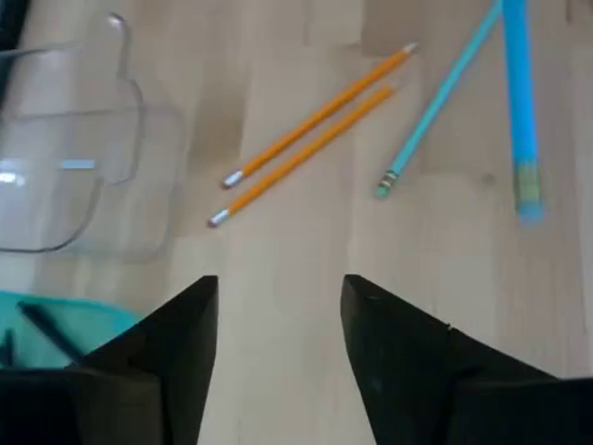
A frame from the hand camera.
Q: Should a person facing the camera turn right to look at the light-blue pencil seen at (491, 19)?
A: no
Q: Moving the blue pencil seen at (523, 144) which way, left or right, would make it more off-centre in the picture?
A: right
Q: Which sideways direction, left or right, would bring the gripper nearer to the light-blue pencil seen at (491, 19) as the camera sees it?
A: right
